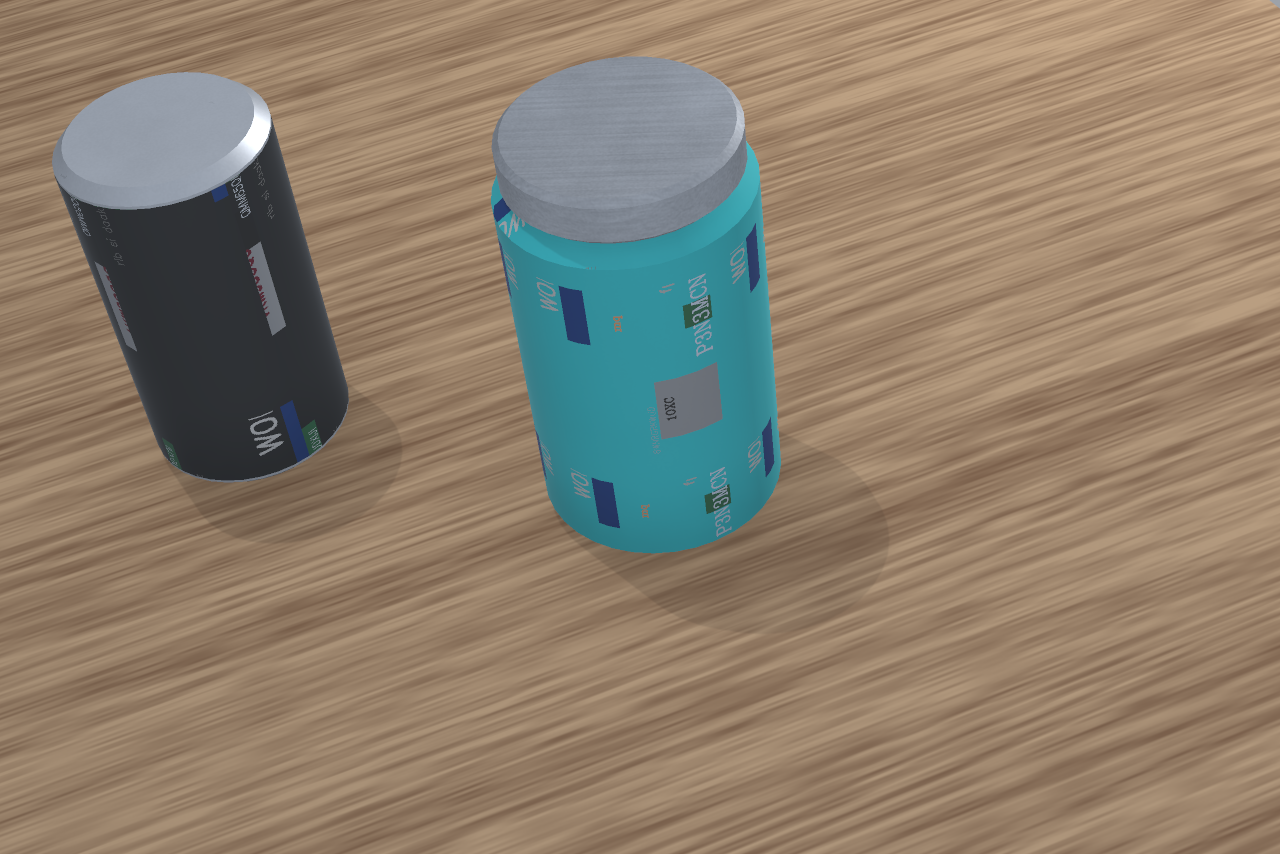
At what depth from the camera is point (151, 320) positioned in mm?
593

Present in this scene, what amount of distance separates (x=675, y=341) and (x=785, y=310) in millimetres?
148

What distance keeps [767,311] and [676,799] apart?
142mm

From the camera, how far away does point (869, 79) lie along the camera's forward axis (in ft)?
2.54

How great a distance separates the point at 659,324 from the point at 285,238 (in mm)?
135

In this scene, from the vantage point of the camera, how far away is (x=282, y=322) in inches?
23.94

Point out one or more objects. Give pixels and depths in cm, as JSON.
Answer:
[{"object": "can", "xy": [205, 273], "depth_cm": 58.1}]

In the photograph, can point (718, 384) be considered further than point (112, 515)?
No

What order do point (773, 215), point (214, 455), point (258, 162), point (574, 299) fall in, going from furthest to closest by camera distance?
point (773, 215) → point (214, 455) → point (258, 162) → point (574, 299)

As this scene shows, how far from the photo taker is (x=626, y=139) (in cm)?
52.5

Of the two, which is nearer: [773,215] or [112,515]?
[112,515]

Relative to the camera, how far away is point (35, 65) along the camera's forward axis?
2.773 feet

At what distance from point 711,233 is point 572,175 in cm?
4.0

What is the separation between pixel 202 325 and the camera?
1.945ft

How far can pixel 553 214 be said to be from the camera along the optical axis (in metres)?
0.52

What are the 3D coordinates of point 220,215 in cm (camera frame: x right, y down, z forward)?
(-12.3, -6.2, 57.1)

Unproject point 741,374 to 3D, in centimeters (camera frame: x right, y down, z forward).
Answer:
(2.9, -1.5, 56.1)

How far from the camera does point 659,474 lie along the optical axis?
57.2 centimetres
